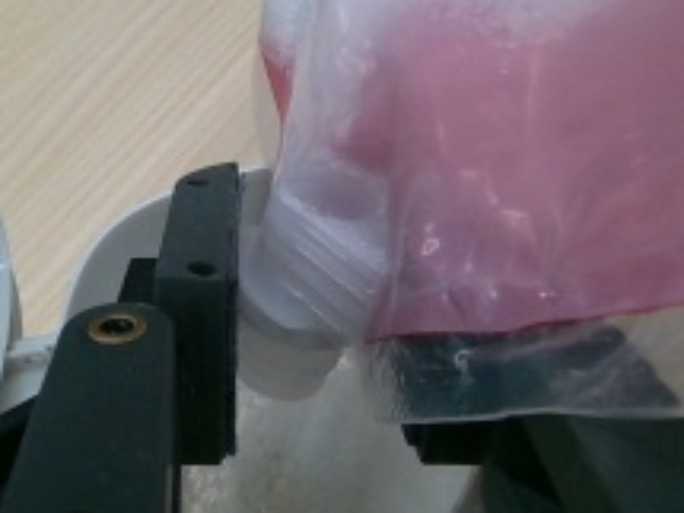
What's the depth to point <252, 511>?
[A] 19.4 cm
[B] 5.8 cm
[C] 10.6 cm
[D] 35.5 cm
[A] 19.4 cm
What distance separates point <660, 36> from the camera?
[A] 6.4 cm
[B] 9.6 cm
[A] 6.4 cm
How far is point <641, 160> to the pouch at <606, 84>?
0.8 cm.
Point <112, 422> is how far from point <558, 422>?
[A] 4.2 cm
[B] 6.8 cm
[A] 4.2 cm
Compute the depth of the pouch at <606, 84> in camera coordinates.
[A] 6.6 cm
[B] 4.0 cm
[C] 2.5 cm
[A] 6.6 cm
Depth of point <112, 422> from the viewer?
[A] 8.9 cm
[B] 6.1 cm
[B] 6.1 cm
